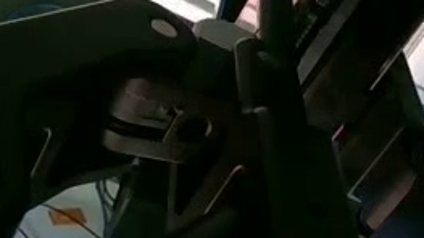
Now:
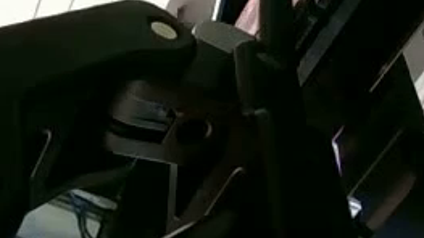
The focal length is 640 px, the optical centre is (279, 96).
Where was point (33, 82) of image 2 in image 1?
on the gripper
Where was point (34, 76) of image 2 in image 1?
on the gripper
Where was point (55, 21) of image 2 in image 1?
on the gripper
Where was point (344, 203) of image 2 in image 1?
on the gripper
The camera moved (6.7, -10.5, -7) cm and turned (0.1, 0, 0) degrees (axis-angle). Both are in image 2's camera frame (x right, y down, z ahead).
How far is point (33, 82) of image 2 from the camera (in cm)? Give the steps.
Same point in image 1: it moves with the camera, so can't triangulate
Estimated depth ≈ 8.6 cm
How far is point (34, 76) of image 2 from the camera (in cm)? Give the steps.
Same point in image 1: it moves with the camera, so can't triangulate
Estimated depth ≈ 8.7 cm
